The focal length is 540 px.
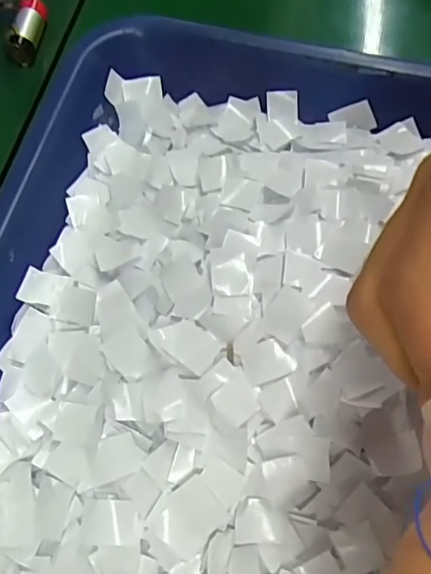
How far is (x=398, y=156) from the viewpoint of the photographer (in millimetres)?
256

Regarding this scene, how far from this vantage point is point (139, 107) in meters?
0.274

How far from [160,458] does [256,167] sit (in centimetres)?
13.5

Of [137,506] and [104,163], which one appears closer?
[137,506]

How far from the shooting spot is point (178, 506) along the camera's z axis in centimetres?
19.8

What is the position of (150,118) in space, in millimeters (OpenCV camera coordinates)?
(-33, -85, 273)

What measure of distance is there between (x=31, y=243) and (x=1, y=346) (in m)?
0.045

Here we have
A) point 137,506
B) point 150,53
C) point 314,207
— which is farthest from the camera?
point 150,53

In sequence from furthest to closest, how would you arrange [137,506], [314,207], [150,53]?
[150,53] > [314,207] > [137,506]

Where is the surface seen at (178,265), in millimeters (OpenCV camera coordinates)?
(-15, -9, 225)

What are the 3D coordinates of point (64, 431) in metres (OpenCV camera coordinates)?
(-0.058, 0.056, 0.212)

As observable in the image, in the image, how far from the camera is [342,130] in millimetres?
270

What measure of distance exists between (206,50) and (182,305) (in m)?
0.133

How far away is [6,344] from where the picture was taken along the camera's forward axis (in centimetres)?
22.5

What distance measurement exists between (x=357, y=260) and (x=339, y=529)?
10.1 cm

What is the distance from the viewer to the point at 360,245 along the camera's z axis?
8.74 inches

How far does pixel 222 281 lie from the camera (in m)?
0.216

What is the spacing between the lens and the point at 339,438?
7.79 inches

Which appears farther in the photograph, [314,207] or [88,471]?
[314,207]

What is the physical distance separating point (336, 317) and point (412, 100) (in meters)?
0.123

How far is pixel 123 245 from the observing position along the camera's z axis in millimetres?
242
